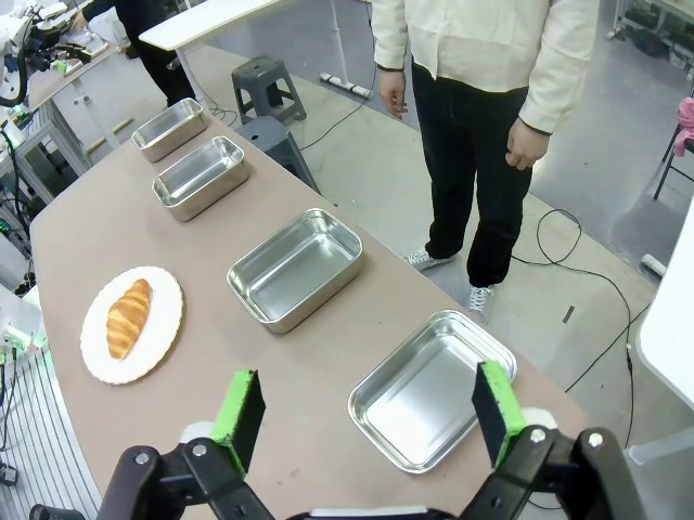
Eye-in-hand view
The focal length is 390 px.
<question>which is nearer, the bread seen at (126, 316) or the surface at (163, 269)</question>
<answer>Looking at the bread seen at (126, 316) and the surface at (163, 269), the camera sits closer to the bread seen at (126, 316).</answer>
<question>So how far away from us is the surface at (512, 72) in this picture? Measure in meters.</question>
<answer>In this image, the depth of the surface at (512, 72) is roughly 0.663 m.</answer>
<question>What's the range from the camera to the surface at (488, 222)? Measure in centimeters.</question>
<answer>The camera sees the surface at (488, 222) at a depth of 115.0 cm.</answer>
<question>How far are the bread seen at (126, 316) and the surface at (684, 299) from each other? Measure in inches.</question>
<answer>The 3D distance between the bread seen at (126, 316) and the surface at (684, 299) comes to 35.8 in.</answer>
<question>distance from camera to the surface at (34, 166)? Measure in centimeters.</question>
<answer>Along the camera's viewing axis, the surface at (34, 166) is 191.8 cm out.</answer>
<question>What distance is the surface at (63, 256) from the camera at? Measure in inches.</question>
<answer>Along the camera's viewing axis, the surface at (63, 256) is 29.2 in out.</answer>
